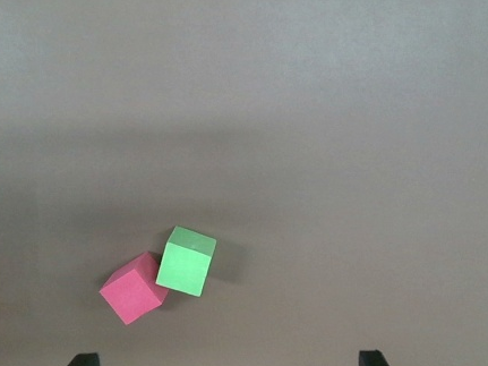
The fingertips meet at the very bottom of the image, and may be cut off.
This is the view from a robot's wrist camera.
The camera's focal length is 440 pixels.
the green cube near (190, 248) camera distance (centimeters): 54.9
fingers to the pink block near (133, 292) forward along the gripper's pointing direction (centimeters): 38.9
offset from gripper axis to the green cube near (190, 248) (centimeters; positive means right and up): -7.2, -4.7
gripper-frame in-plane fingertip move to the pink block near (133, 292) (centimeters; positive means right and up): -14.8, -10.6
